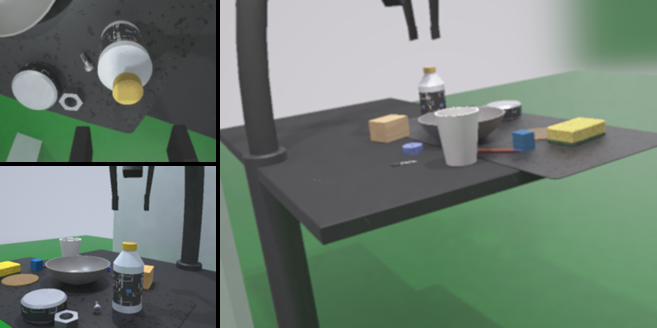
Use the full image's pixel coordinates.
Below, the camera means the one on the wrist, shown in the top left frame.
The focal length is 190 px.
(1) Under 20 cm from the camera, the nut at (70, 103)?
Solution: no
(2) Is the can at (36, 86) less than 13 cm out from the lens?
Solution: no
(3) How far is it from the can at (36, 86) over to the bottle at (124, 61)? Use cm. Digits only.
Solution: 17.8
(4) How far is it from the nut at (70, 103) over to the bolt at (86, 62)? Use cm. Digits only.
Solution: 9.4
